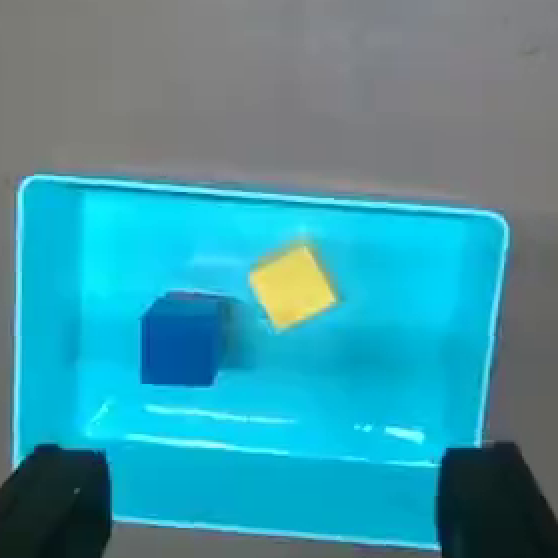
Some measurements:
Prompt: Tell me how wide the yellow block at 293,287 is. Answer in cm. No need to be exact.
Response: 6 centimeters

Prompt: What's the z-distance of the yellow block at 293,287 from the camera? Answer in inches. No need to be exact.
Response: 22 inches

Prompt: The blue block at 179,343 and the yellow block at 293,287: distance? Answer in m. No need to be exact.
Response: 0.09 meters

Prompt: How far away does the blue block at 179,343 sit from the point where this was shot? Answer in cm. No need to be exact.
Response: 52 centimeters

